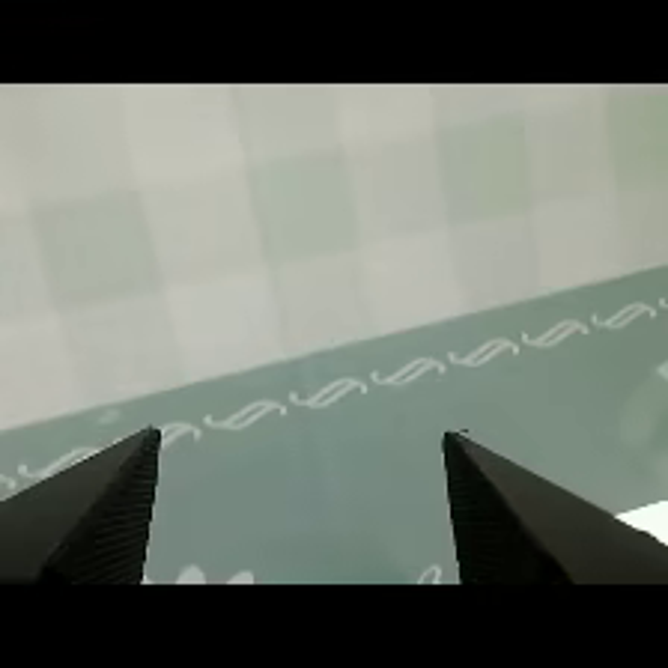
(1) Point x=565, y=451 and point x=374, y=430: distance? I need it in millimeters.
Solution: Around 93 millimeters.
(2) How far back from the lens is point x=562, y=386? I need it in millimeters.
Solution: Close to 319 millimeters.
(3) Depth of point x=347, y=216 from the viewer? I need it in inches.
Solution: Roughly 11.2 inches.
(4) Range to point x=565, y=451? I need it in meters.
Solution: Roughly 0.324 meters from the viewpoint.
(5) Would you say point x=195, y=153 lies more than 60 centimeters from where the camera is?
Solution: no
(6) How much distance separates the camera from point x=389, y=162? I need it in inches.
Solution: The camera is 11.2 inches from point x=389, y=162.
